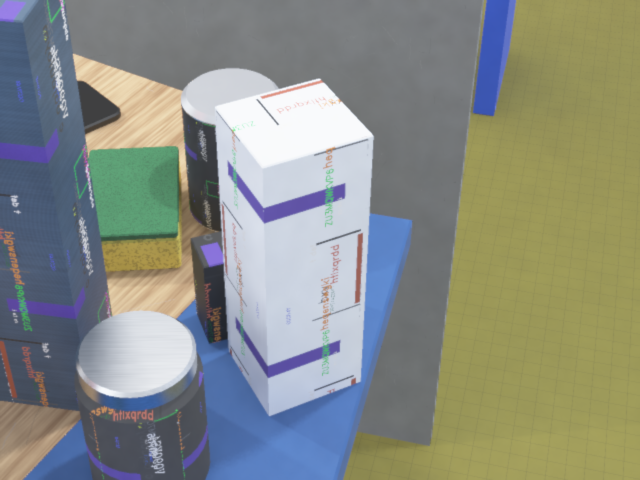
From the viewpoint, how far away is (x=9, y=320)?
692 mm

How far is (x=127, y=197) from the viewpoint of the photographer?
2.798 feet

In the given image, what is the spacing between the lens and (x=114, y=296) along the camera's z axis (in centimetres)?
82.3

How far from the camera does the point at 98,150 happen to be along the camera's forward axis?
89.8cm

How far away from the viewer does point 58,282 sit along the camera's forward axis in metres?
0.664

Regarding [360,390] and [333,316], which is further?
[360,390]

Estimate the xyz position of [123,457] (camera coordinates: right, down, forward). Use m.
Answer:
(-0.112, 0.124, 0.641)

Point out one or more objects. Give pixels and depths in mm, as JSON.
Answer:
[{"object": "jar", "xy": [142, 399], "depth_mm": 613}, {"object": "box", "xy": [294, 240], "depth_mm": 651}]

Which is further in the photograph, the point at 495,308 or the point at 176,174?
the point at 495,308

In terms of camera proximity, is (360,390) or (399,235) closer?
(360,390)

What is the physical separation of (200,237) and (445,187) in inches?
21.91

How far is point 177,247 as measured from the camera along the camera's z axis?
83.3 cm

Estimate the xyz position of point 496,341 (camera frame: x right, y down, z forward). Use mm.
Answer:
(269, 155, 1716)

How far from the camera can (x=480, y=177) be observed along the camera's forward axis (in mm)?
2029

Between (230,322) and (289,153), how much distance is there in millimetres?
180

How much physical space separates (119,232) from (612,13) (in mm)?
1911

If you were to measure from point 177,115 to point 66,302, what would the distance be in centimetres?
36.1

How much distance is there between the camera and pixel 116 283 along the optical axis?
2.736ft
